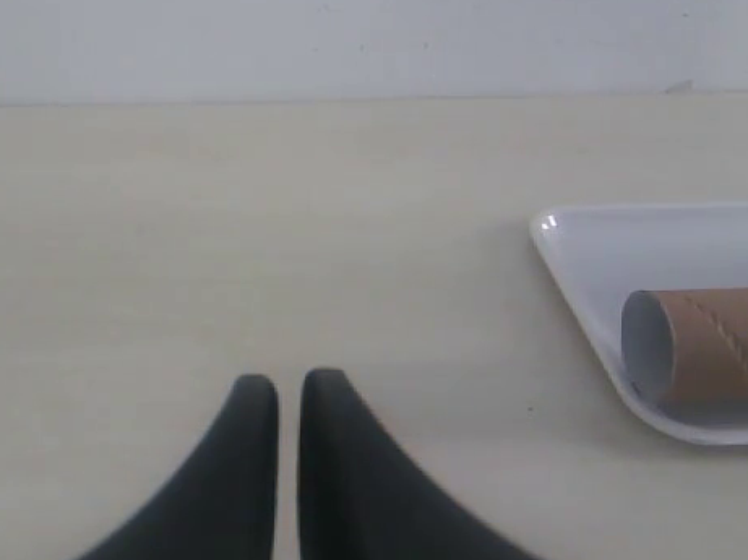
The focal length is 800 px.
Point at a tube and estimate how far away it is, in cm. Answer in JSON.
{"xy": [729, 341], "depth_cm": 34.0}
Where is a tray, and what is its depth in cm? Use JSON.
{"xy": [682, 249], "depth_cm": 48.2}
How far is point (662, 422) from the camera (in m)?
0.359
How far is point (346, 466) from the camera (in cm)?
8.7
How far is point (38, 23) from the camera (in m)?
0.630
